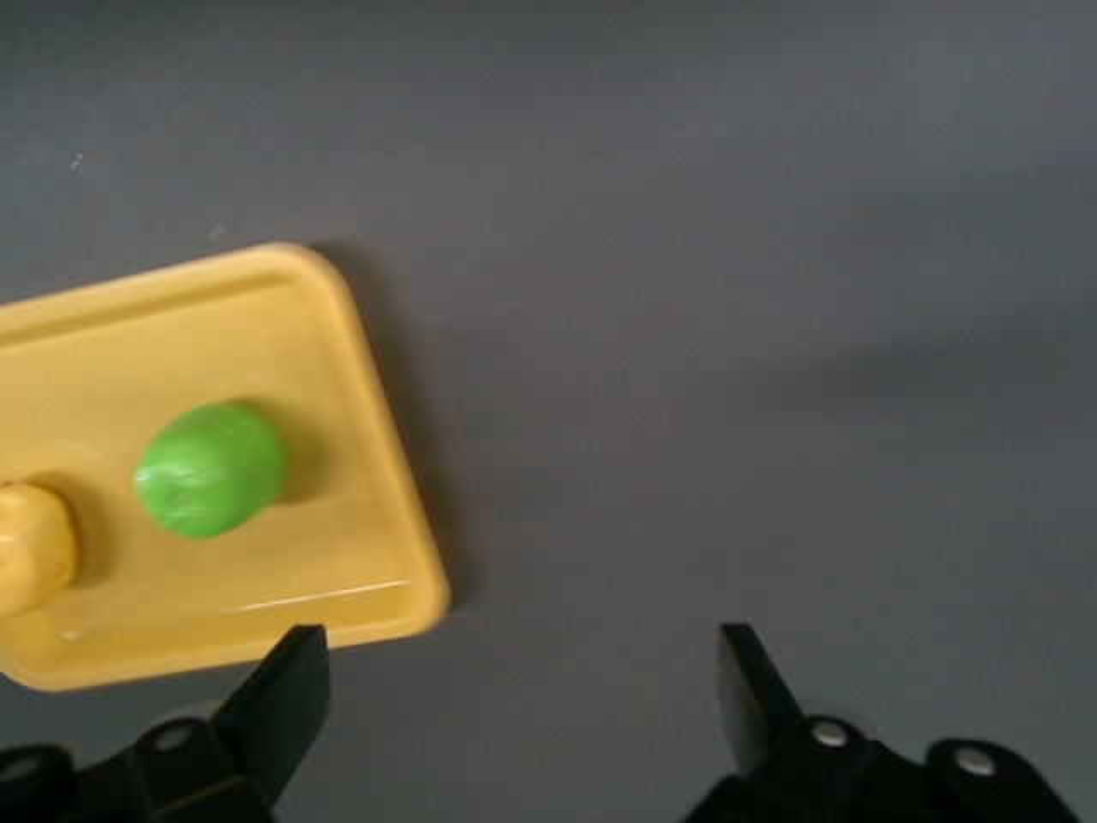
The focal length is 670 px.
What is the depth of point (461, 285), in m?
0.38
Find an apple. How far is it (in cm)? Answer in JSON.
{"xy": [36, 527], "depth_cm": 40.4}
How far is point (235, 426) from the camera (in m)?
0.38
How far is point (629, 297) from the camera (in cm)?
38.4
